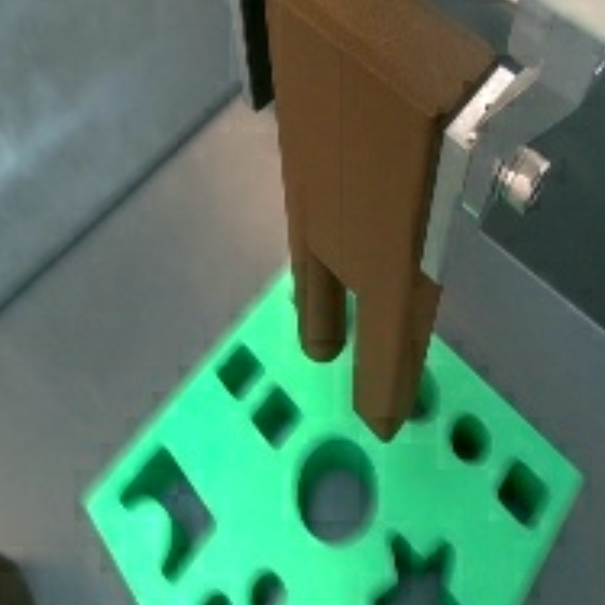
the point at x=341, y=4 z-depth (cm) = 12
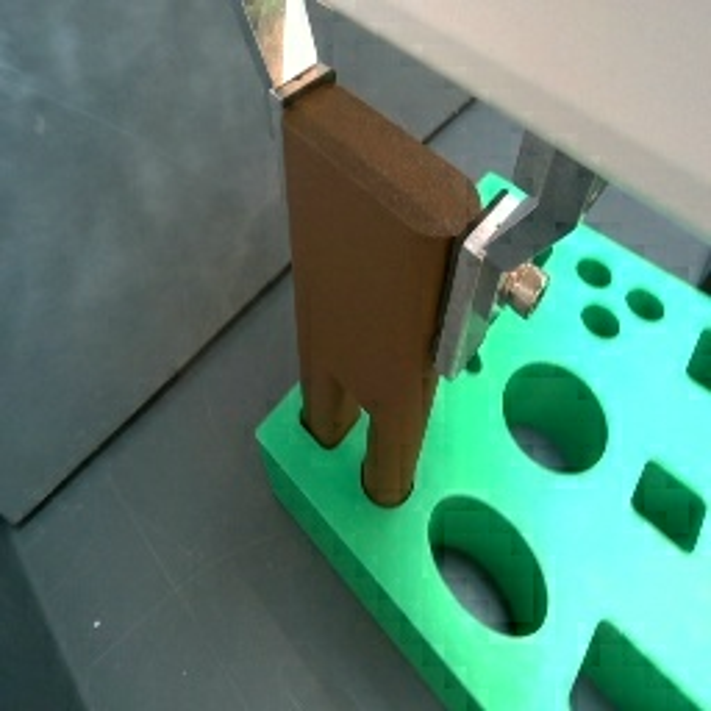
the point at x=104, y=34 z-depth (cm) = 28
